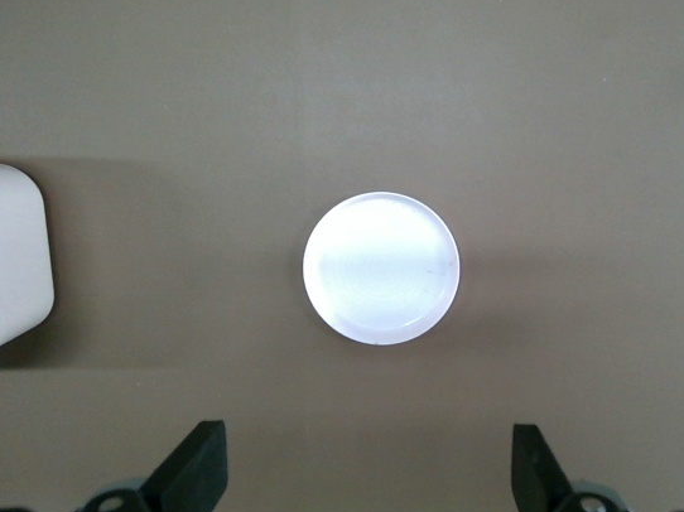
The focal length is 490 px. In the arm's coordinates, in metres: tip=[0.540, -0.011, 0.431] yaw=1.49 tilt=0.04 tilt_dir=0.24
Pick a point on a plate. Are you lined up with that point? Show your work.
Plate: at (380, 259)
Where the gripper would land: (390, 253)
Error right in the picture ≈ -0.011 m
Error up in the picture ≈ -0.007 m
Picture right, in the arm's axes = (cos(yaw), sin(yaw)) = (cos(1.49), sin(1.49)) = (0.081, 0.997)
Picture up, in the arm's axes = (-sin(yaw), cos(yaw)) = (-0.997, 0.081)
Move = error right × picture right + error up × picture up = -0.011 × (0.081, 0.997) + (-0.007) × (-0.997, 0.081) = (0.006, -0.012) m
New position = tip + move = (0.540, -0.011) + (0.006, -0.012) = (0.546, -0.023) m
Distance to move = √(0.006² + (-0.012)²) = 0.013 m
Lined up (within 0.02 m)? 0.013 < 0.02, so yes
